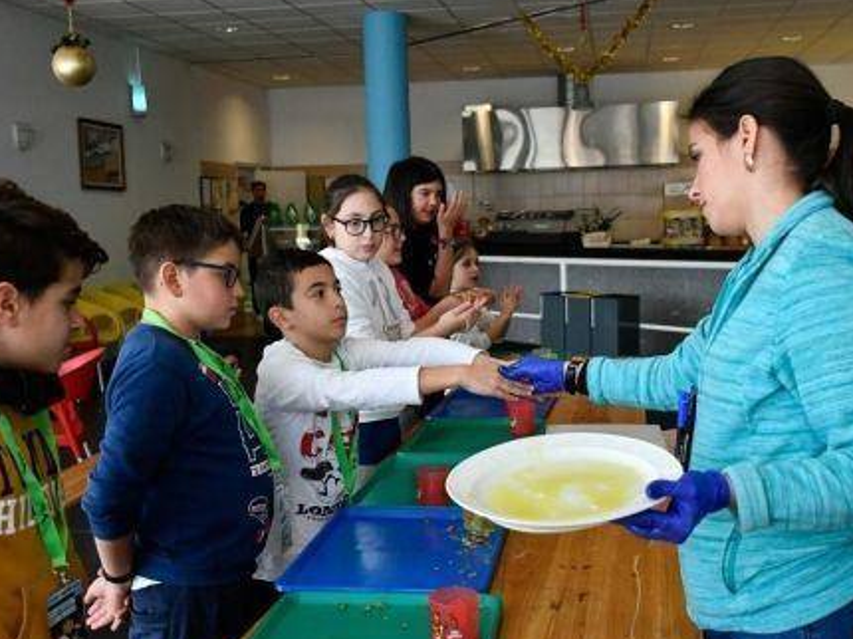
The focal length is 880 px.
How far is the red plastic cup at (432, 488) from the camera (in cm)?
199.1
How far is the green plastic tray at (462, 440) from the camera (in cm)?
253.3
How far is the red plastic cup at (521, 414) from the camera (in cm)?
253.5
